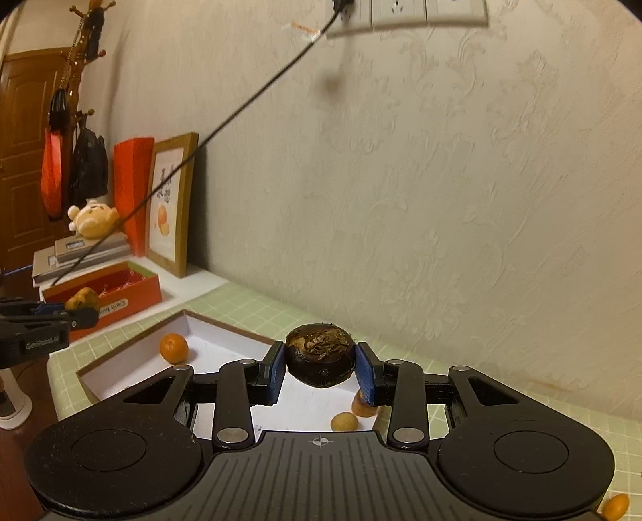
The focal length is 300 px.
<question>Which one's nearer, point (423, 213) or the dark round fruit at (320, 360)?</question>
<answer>the dark round fruit at (320, 360)</answer>
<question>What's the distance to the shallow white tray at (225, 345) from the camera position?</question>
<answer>roughly 42.9 centimeters</answer>
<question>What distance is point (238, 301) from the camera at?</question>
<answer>roughly 57.3 centimeters</answer>
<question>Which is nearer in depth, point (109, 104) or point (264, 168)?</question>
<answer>point (264, 168)</answer>
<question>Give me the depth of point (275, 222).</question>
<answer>roughly 57.1 centimeters</answer>
